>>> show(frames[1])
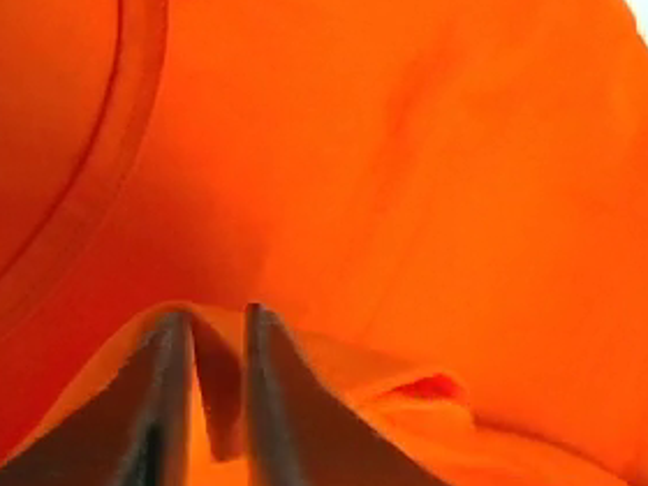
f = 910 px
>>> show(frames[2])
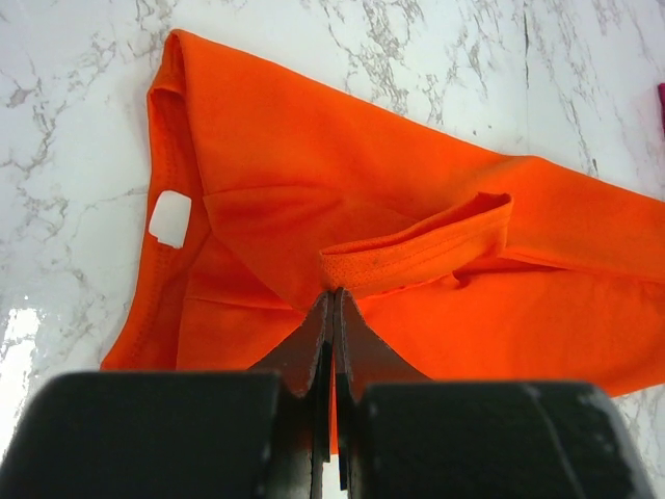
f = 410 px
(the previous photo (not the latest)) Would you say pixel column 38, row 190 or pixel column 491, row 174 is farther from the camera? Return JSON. {"answer": "pixel column 491, row 174"}
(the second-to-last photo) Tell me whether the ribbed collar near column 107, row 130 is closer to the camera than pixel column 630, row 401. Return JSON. {"answer": true}
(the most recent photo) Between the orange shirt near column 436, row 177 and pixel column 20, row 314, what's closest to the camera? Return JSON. {"answer": "pixel column 20, row 314"}
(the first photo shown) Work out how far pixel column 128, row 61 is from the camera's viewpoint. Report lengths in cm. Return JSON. {"answer_cm": 26.3}
